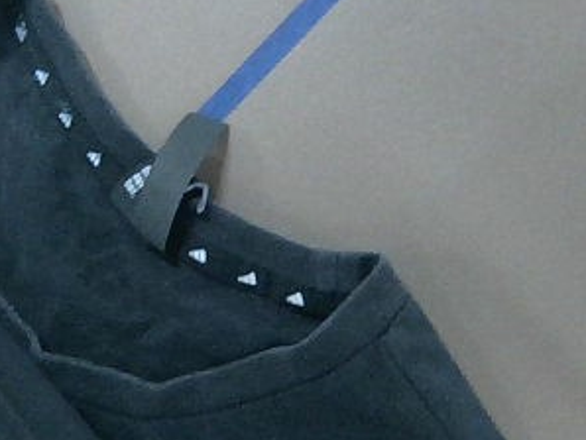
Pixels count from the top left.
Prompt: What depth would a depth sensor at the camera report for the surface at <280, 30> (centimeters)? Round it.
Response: 33cm

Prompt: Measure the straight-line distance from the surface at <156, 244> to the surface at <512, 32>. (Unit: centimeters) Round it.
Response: 14cm

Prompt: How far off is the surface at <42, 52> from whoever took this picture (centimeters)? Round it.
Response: 34cm

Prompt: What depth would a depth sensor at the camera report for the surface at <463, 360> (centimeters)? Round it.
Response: 30cm

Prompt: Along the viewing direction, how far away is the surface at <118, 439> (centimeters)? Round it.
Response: 32cm

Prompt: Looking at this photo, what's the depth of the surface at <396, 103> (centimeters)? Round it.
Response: 32cm

